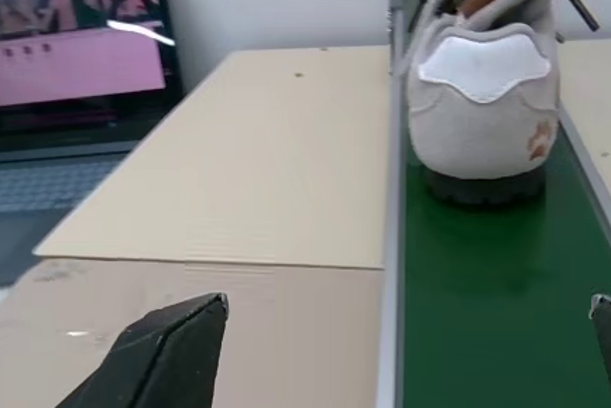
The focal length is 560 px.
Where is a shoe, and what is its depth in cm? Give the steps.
Location: (483, 81)
Opposite edges: (407, 63), (558, 85)
Apparent size = √((558 − 407)² + (85 − 63)²) = 153 px
Physical size ≈ 6.0 cm
Distance from the camera = focal length × physical size ÷ apparent size = 560 × 6.0 ÷ 153 = 22.0 cm
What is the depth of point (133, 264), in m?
0.328
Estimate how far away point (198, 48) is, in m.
0.642
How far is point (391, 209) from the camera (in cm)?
23.5
